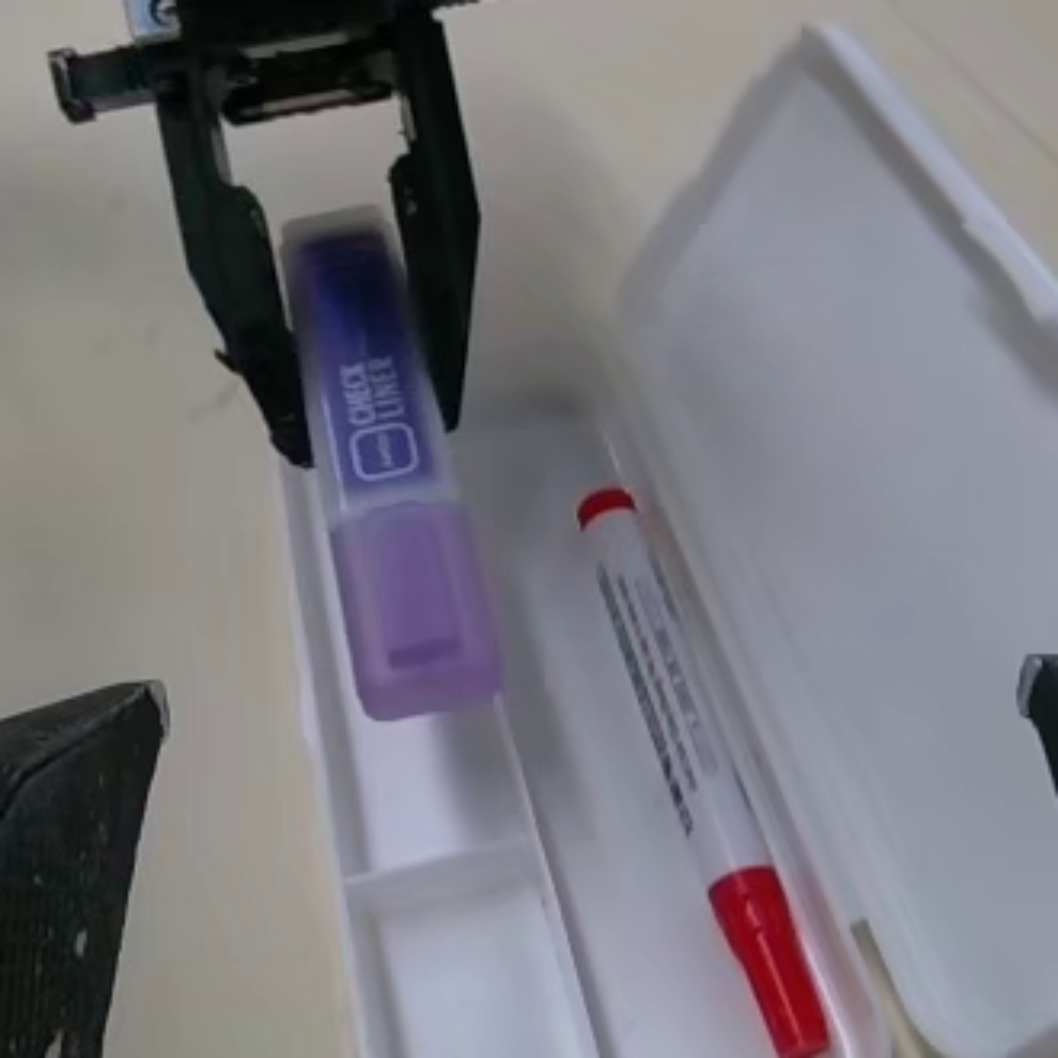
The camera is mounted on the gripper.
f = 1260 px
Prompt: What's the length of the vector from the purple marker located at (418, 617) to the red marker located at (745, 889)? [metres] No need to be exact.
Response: 0.08 metres

